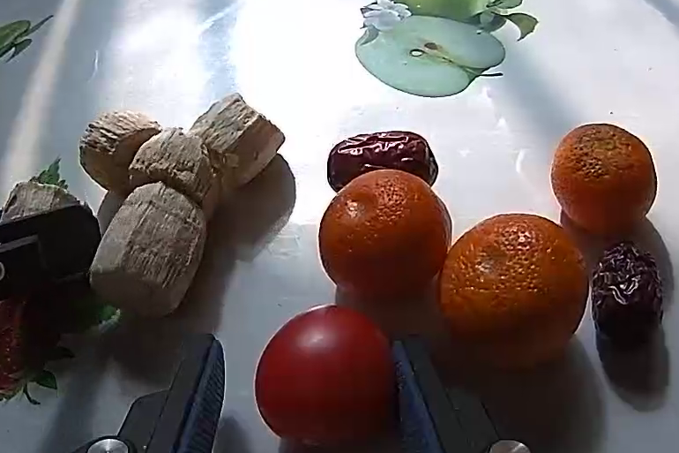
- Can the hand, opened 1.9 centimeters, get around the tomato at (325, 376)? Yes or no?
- No.
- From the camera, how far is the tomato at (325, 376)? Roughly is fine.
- ~11 centimeters.
